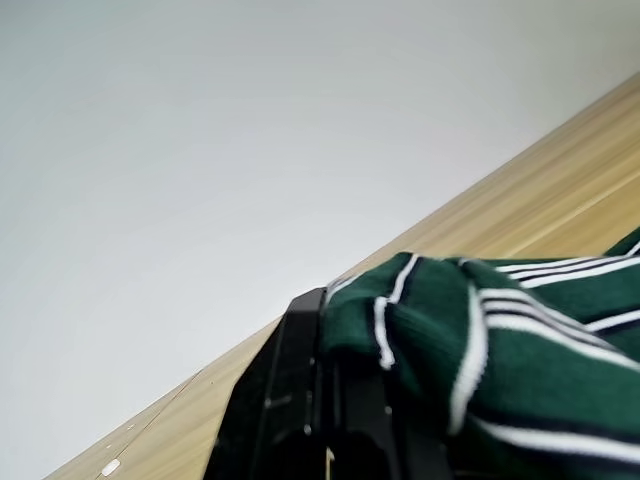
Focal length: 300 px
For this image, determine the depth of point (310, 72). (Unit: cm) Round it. 56 centimetres
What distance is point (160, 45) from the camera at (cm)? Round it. 54 centimetres
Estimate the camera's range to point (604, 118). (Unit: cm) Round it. 52 centimetres
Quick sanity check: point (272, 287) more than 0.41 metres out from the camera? yes
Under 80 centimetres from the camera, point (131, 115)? yes
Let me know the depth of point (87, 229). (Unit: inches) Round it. 24 inches
